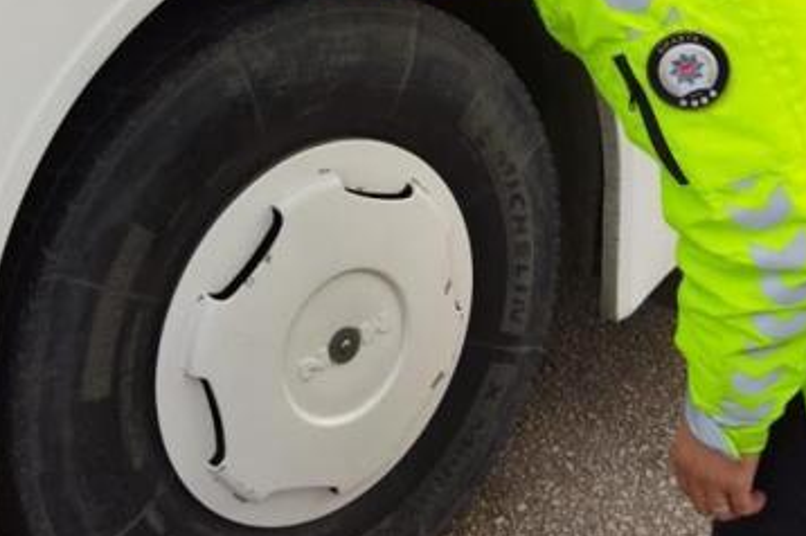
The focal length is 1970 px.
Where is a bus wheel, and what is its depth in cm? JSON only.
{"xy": [273, 318], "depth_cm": 271.9}
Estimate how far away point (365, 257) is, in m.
2.788
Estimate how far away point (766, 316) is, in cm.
222.9
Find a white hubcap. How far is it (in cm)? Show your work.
Location: (314, 334)
Endpoints: (224, 514), (404, 149)
Size in the image = sqrt((404 - 224)**2 + (514 - 149)**2) = 407 px
Physical size ~ 57.7 cm
Distance from the camera = focal length * physical size / size in the image = 1970 * 57.7 / 407 = 279.3 cm
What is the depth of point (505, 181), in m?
2.985
